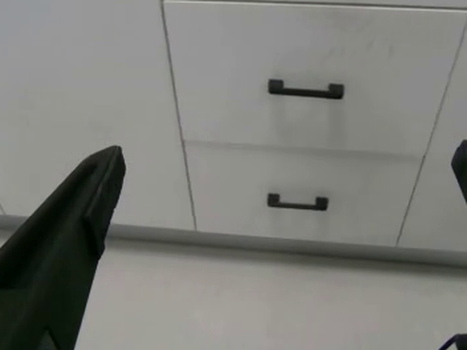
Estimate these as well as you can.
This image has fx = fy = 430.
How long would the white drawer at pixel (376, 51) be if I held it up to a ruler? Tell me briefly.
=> 358 mm, roughly.
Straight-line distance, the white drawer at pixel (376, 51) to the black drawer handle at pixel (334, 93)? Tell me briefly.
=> It's about 72 mm.
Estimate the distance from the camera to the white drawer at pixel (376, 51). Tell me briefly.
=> Estimated at 541 mm.
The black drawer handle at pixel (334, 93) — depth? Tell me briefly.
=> Looks like 566 mm.
